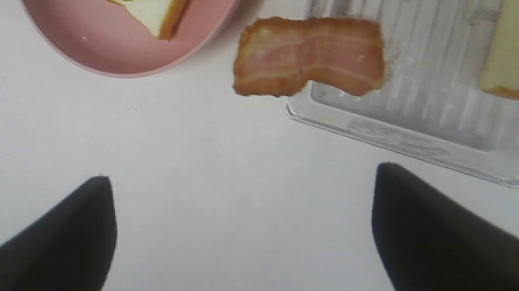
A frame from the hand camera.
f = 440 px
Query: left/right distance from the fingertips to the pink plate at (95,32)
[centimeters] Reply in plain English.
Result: The arm's lateral step to align the jaws with the pink plate is 10.8 cm left.
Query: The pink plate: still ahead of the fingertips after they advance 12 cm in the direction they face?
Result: Yep
